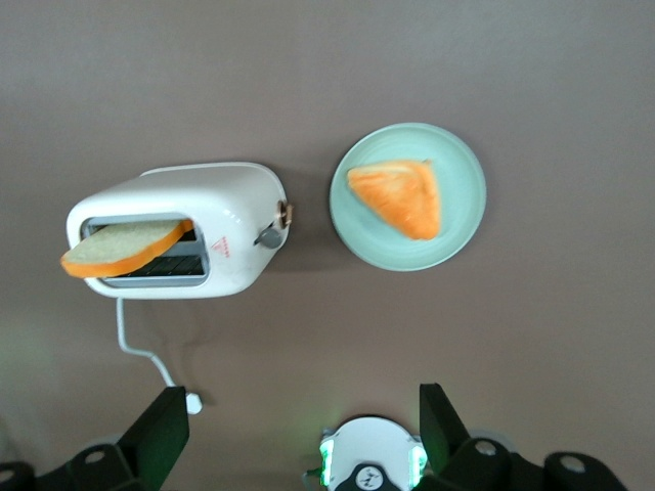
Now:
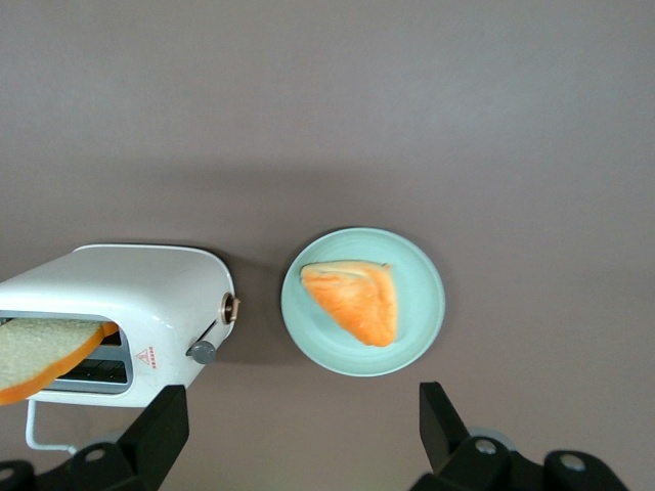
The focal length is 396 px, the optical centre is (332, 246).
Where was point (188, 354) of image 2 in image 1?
[257, 242]
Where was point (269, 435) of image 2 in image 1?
[326, 335]
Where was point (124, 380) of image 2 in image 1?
[201, 272]
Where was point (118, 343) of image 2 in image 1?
[194, 239]
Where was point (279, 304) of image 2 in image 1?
[328, 209]
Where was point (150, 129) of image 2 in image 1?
[196, 51]
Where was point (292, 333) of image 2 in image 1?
[341, 235]
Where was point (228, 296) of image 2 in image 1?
[282, 203]
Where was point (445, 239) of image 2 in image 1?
[483, 131]
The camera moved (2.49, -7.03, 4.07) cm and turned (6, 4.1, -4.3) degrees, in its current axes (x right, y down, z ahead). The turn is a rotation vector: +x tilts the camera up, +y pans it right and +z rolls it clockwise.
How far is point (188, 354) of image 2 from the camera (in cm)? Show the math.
In image 1: (257, 242)
Lens distortion: small
With the camera's turn undone = (257, 242) rotated by (-6, -4.1, 4.3) degrees = (226, 277)
Shift in y = 277 - 354 = -77 px
Pixels from centre = 277 - 246 = 31 px
Depth = (focal length · move down - pixels from centre · move ahead) / shift = (396 · (-7.03) - 31 · 4.07) / (-77) = (-2783.88 - 126.17) / (-77) = -2910.05 / (-77) = 37.8 cm
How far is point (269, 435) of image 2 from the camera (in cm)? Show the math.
In image 1: (326, 335)
Lens distortion: small
With the camera's turn undone = (326, 335) rotated by (-6, -4.1, 4.3) degrees = (288, 378)
Shift in y = 378 - 435 = -57 px
Pixels from centre = 378 - 246 = 132 px
Depth = (focal length · move down - pixels from centre · move ahead) / shift = (396 · (-7.03) - 132 · 4.07) / (-57) = (-2783.88 - 537.24) / (-57) = -3321.12 / (-57) = 58.3 cm
